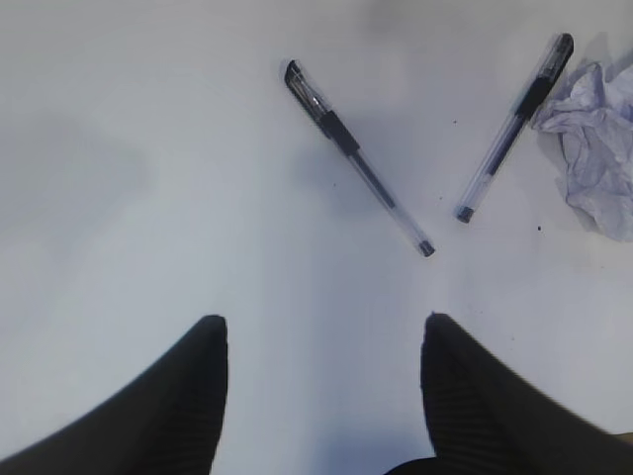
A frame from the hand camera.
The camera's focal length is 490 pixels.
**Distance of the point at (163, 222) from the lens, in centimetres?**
Approximately 29.5 cm

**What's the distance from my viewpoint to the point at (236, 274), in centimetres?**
Approximately 30.2 cm

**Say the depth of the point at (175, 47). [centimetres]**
Approximately 29.9 cm

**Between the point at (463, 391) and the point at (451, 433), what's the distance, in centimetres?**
Approximately 1.3 cm

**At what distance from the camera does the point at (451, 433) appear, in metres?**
Approximately 0.098 m

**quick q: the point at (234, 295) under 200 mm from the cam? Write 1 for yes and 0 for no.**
0

